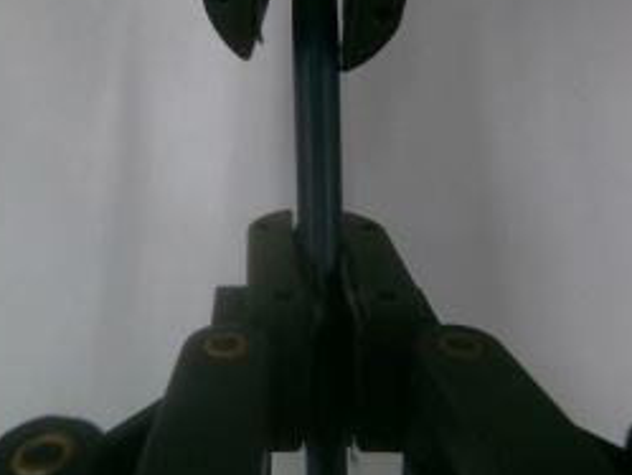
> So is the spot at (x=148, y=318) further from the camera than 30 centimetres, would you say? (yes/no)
no
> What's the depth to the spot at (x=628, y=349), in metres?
approx. 0.164 metres
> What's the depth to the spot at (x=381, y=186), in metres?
approx. 0.167 metres
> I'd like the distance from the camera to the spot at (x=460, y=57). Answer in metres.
approx. 0.185 metres
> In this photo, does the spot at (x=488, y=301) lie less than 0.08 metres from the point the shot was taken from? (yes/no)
no
